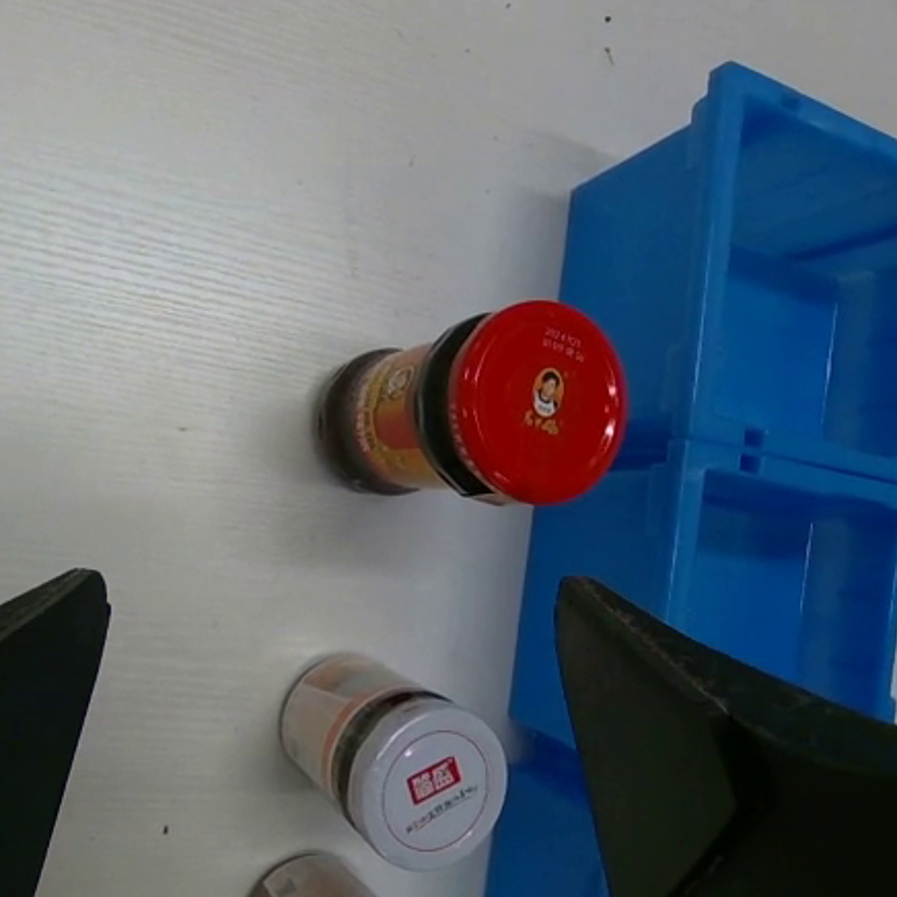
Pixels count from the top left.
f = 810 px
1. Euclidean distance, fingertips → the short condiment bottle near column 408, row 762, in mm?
162 mm
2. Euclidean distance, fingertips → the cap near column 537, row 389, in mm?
136 mm
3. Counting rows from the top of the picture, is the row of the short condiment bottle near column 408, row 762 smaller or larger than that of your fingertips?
larger
